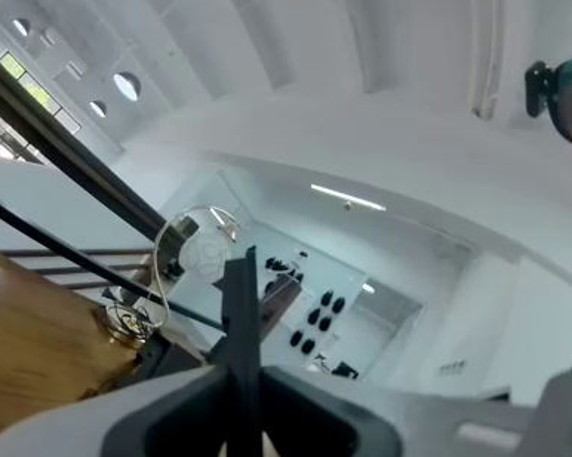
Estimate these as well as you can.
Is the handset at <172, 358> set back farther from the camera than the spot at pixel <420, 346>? no
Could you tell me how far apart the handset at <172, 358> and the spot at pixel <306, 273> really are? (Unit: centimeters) It comes to 349 centimeters.
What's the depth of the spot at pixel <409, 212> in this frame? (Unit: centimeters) Looks like 169 centimeters.
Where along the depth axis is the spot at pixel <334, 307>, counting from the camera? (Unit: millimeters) The spot at pixel <334, 307> sits about 3303 millimeters away.
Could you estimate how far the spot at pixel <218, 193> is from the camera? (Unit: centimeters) I'd estimate 396 centimeters.
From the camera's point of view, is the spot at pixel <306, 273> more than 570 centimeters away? no
